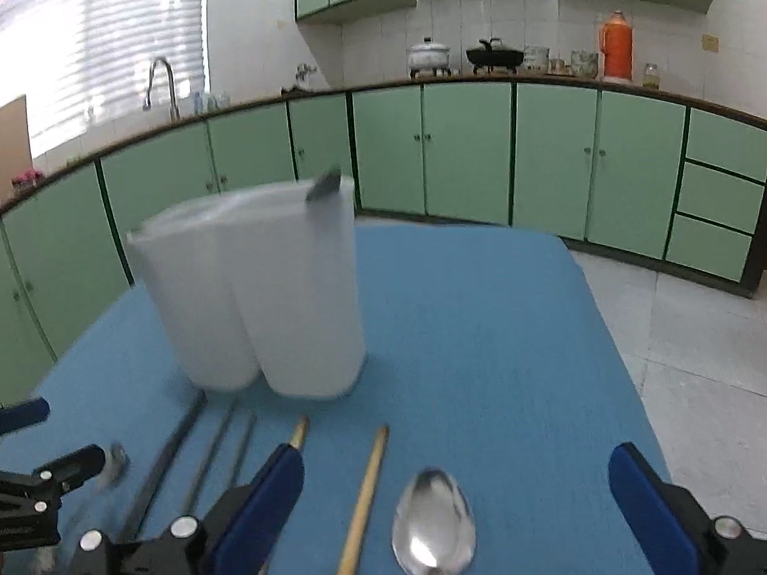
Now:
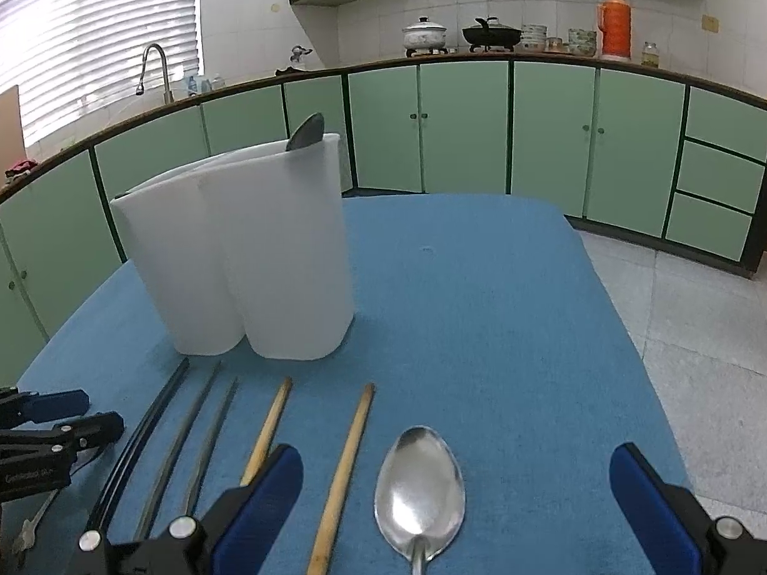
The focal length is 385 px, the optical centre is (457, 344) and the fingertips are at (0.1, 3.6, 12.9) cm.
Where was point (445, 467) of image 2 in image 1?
[457, 505]
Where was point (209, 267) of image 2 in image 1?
[225, 306]
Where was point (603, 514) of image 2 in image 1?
[602, 547]
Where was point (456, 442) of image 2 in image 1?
[466, 480]
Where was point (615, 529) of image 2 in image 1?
[612, 560]
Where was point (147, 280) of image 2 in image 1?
[162, 314]
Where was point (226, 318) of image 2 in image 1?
[241, 353]
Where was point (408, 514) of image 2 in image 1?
[424, 547]
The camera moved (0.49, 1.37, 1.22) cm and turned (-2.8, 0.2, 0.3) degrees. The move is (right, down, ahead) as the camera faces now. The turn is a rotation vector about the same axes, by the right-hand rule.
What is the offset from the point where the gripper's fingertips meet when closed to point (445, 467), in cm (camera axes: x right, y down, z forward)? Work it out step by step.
Same point in image 1: (457, 505)
Lens distortion: too large to triangulate
Depth by eye ≈ 15.1 cm
Right of the camera ≈ -0.5 cm
Down from the camera ≈ 5.0 cm
Offset = (right, down, depth) − fingertips = (-0.5, 5.0, 15.1) − (0.1, 3.6, 12.9) = (-0.6, 1.4, 2.2) cm
If I closed now, would that point be between the fingertips? no
